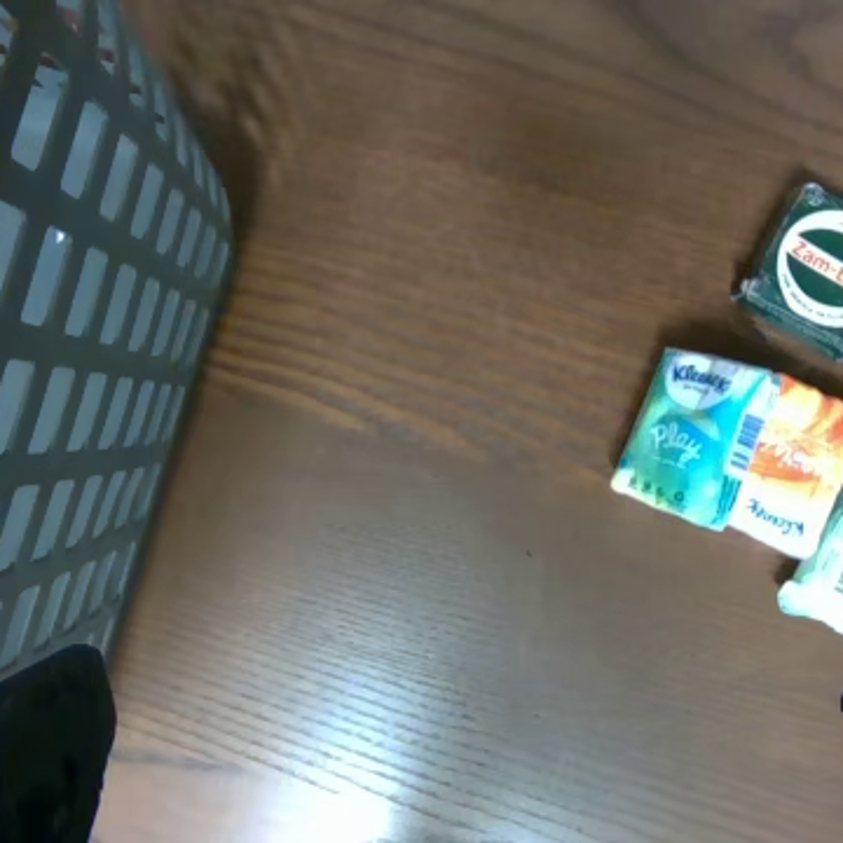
Given the gripper's current pointing direction, how far ahead of the fingertips is the small green packet at x=837, y=256?
0.285 meters

fingertips to the snack bag at x=818, y=429, forward component along the approach axis only?
0.243 meters

What lateral correction lines the TCP up with the snack bag at x=818, y=429?
0.161 meters to the right

Which way should the end effector shift to line up with the small green packet at x=837, y=256, left or right?
right

